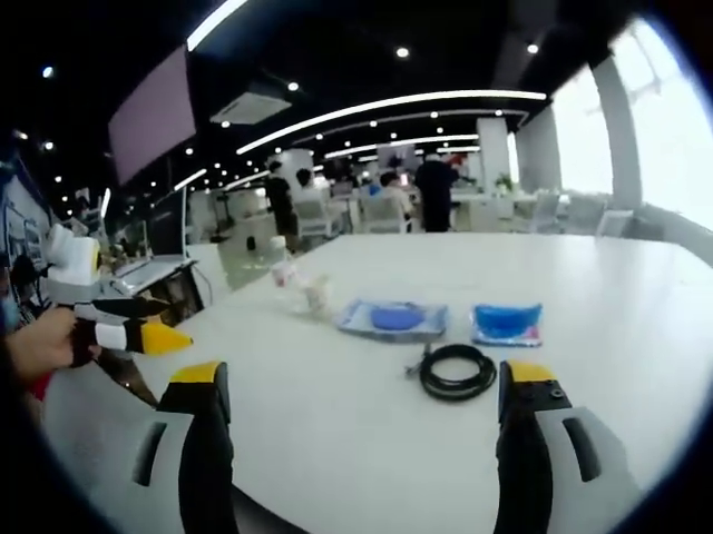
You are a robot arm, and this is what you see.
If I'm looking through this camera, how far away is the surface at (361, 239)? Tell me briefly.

It's 1.19 meters away.

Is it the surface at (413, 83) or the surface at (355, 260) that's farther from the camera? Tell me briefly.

The surface at (413, 83) is the more distant one.

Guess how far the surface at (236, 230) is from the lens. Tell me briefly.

It's 4.74 meters away.

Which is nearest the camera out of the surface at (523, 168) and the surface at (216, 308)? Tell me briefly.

It's the surface at (216, 308).

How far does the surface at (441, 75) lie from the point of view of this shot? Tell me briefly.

2.86 meters or so.

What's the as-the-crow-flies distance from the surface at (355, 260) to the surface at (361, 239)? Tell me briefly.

About 0.34 meters apart.

